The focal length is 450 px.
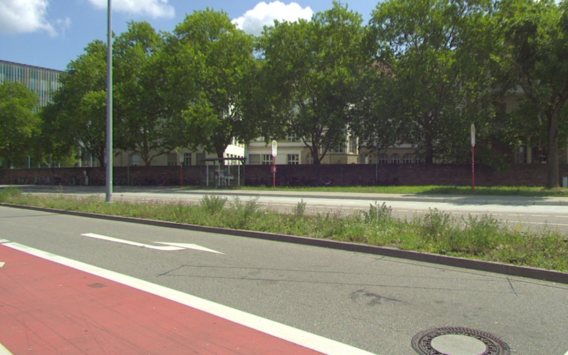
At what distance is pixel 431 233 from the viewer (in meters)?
7.77

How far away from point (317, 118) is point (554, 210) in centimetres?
2470

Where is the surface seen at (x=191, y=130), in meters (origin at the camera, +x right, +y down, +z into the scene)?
(-8.31, -4.22, 41.67)

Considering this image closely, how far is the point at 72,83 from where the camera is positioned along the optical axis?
159 ft

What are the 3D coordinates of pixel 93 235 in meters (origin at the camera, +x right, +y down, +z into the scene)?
(-4.29, 1.28, 10.73)

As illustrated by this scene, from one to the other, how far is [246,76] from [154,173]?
1937 centimetres

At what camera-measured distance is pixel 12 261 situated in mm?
7993

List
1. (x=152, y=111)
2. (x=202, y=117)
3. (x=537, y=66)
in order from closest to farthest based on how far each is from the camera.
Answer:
(x=537, y=66), (x=202, y=117), (x=152, y=111)

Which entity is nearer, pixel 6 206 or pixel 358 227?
pixel 358 227

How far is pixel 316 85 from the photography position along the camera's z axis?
44.2 meters

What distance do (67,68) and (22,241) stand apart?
2092 inches

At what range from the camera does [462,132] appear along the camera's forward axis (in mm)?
36508

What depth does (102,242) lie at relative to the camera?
979cm

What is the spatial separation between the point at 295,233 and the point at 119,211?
8.36 metres

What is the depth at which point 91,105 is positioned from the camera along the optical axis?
45972 mm

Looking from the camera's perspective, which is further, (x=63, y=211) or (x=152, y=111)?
(x=152, y=111)

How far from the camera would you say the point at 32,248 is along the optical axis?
9.31m

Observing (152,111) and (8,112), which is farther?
(8,112)

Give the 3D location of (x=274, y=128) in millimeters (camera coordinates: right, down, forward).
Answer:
(-951, -5397, 50731)

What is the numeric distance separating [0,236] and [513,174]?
130 feet

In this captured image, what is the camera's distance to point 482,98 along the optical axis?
1697 inches

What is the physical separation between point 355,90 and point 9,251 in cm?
3224

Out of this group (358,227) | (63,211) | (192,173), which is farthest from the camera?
(192,173)
